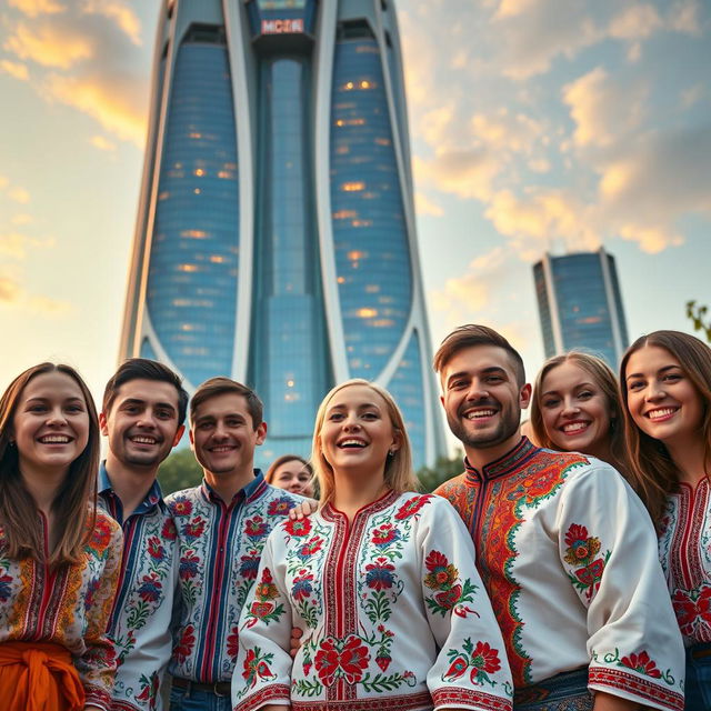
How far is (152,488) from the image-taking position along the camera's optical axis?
3432mm

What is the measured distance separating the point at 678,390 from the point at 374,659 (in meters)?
1.71

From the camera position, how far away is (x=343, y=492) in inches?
116

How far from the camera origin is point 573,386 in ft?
11.3

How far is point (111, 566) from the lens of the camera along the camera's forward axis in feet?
9.52

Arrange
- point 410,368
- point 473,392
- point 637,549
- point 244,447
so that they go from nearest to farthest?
point 637,549
point 473,392
point 244,447
point 410,368

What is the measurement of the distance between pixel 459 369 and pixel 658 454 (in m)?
1.04

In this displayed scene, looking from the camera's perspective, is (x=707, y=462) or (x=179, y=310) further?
(x=179, y=310)

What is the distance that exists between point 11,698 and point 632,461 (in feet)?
8.99

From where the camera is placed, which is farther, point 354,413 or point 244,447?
point 244,447

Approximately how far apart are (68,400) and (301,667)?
1.50m

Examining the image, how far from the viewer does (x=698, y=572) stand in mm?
2627

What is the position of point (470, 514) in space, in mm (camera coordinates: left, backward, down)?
(-503, -2875, 697)

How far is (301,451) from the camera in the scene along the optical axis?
234 ft

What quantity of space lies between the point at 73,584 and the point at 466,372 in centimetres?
188

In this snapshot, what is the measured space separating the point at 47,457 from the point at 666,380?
270cm

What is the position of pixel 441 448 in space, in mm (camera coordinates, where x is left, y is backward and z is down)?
(-10147, -77500, 10933)

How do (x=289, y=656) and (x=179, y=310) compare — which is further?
(x=179, y=310)

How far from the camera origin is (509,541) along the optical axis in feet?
8.54

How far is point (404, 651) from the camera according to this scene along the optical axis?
245 centimetres

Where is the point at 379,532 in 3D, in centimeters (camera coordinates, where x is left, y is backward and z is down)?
(-10, -270, 73)

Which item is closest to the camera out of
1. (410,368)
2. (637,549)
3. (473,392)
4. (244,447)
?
(637,549)

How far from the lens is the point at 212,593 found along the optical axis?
3.14m
